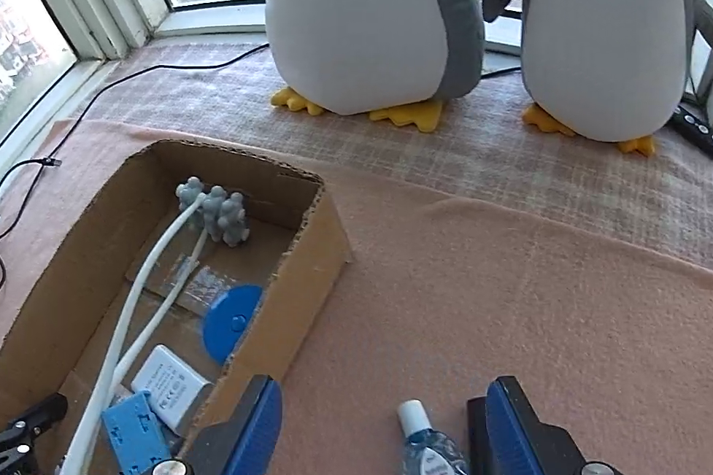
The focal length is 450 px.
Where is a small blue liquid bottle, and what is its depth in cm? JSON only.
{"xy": [435, 465], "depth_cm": 19.6}
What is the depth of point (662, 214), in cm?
26.3
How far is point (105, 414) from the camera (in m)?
0.216
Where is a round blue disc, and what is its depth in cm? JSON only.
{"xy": [232, 310], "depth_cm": 24.8}
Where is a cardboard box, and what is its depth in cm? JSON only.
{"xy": [297, 251], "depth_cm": 21.3}
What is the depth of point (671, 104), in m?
0.249
